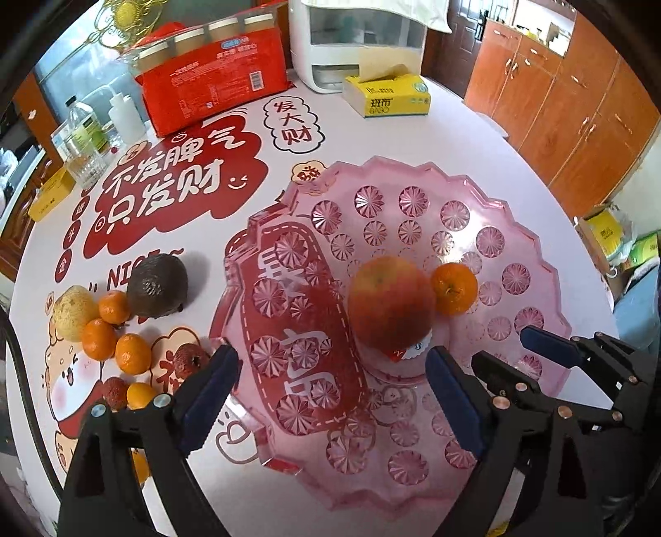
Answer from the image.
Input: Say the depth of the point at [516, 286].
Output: Approximately 18.4cm.
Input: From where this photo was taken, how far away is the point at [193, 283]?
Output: It's about 23.1cm away.
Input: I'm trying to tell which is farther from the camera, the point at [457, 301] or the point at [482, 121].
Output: The point at [482, 121].
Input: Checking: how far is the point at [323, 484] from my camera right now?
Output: Its depth is about 10.6cm.
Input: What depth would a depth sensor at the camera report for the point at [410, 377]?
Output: I'd say 19.2cm.
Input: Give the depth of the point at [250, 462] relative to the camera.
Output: I'd estimate 16.3cm.
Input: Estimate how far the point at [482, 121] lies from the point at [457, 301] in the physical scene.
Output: That's roughly 46.6cm.
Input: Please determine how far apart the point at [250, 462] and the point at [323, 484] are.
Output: 9.2cm or so.
